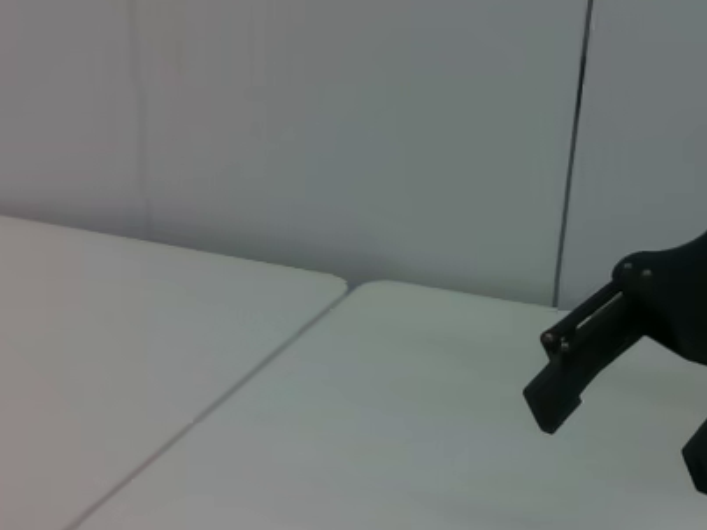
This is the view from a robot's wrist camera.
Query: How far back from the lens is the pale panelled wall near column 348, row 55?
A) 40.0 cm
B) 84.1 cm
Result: B) 84.1 cm
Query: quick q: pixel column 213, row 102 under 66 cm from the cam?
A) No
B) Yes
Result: A) No
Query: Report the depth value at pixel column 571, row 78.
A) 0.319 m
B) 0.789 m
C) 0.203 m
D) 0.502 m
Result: B) 0.789 m
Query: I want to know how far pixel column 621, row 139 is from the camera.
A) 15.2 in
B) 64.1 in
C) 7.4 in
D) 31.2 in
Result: D) 31.2 in
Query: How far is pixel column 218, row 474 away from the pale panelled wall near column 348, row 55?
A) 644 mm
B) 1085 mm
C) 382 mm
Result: C) 382 mm
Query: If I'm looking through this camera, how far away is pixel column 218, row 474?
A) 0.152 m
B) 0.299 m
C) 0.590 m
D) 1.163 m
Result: C) 0.590 m
